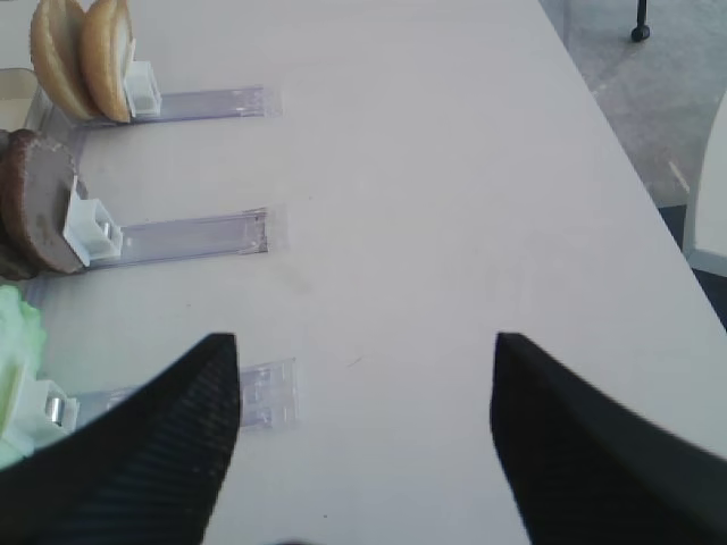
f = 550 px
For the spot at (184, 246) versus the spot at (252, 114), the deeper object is the spot at (252, 114).
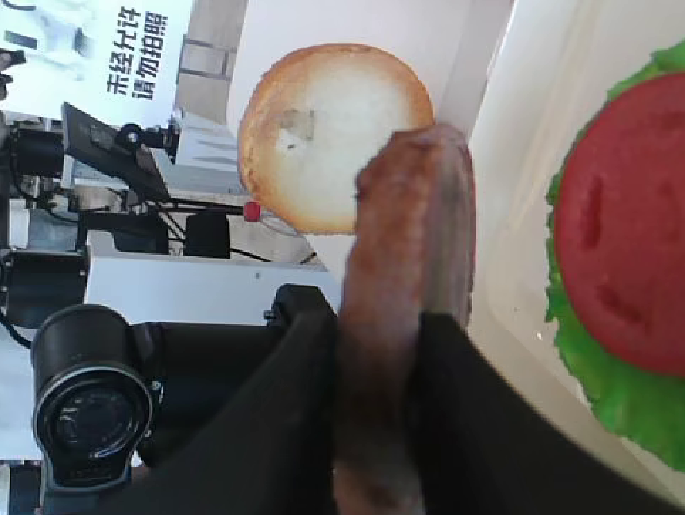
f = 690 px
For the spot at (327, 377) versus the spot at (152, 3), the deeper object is the spot at (152, 3).
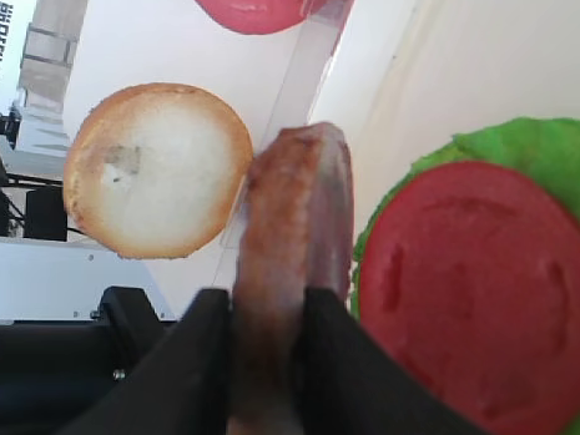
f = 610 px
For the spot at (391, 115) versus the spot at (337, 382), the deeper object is the spot at (391, 115).
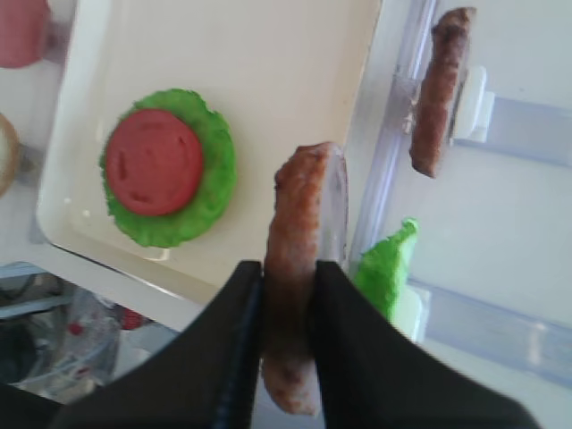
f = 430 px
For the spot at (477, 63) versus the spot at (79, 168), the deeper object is the spot at (79, 168).
